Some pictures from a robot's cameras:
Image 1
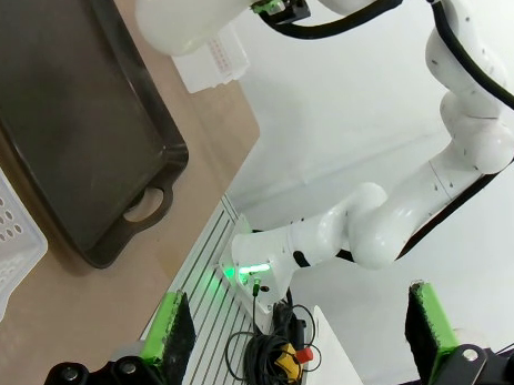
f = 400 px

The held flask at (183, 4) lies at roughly 37.2 centimeters from the camera.
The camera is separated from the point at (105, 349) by 35.6 centimeters.
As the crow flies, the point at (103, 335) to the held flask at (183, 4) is 33.8 centimeters.
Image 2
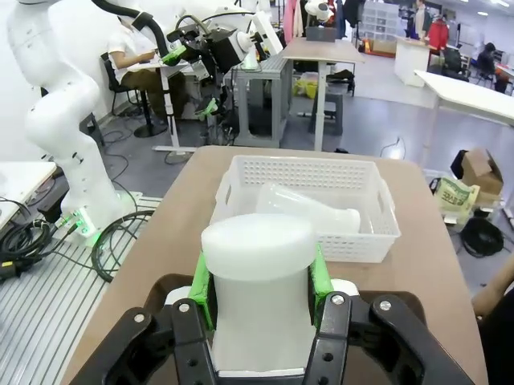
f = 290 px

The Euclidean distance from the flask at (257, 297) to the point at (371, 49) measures 742.4 centimeters.
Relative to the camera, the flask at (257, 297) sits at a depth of 11.7 centimeters.
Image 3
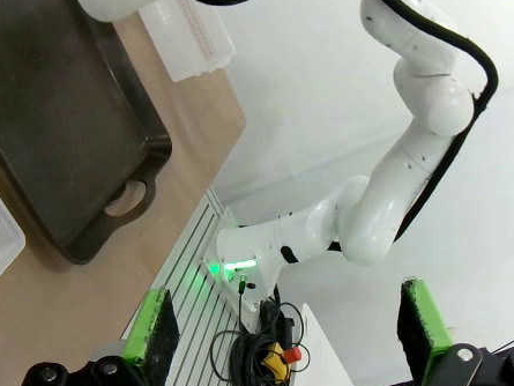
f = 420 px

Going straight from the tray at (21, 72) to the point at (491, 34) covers 152.4 centimeters.
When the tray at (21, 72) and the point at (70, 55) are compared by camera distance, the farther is the point at (70, 55).
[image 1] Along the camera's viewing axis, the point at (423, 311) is 11.3 centimeters out.
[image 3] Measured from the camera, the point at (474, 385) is 8.7 centimeters away.
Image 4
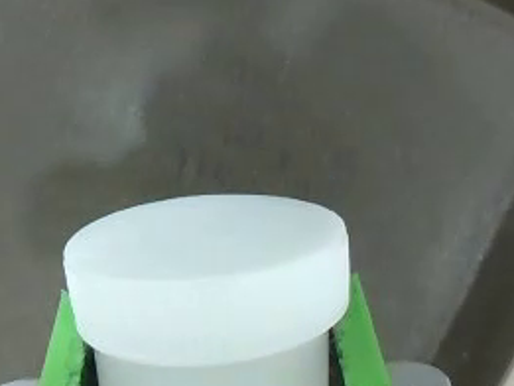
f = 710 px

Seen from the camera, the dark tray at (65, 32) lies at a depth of 23.3 centimeters.
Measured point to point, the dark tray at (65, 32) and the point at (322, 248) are 14.6 centimeters apart.
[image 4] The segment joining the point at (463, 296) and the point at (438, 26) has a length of 9.6 centimeters.
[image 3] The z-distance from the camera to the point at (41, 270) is 34.0 centimeters.
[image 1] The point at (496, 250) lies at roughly 166.8 centimeters from the camera.
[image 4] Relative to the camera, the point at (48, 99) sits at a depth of 23.7 centimeters.
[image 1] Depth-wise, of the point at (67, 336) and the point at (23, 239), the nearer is the point at (23, 239).
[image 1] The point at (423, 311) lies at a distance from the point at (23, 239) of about 26.0 centimeters.
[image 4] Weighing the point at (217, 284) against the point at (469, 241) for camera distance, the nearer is the point at (217, 284).
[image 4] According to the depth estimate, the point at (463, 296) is 25.0 centimeters from the camera.
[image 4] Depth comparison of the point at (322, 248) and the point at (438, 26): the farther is the point at (438, 26).
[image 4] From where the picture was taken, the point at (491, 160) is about 23.9 centimeters away.
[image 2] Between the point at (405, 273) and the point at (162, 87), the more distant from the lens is the point at (162, 87).
